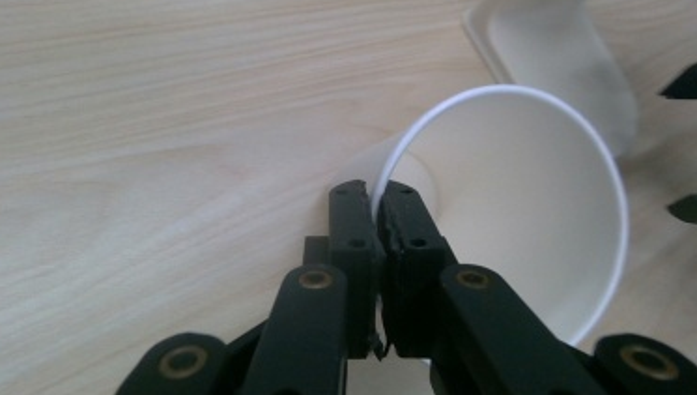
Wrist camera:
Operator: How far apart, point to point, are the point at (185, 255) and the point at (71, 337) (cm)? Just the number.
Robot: 4.9
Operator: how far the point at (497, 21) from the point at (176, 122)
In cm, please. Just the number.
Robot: 20.2
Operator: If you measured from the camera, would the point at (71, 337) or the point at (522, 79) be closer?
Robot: point at (71, 337)
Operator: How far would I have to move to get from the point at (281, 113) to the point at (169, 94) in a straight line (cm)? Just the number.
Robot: 5.3
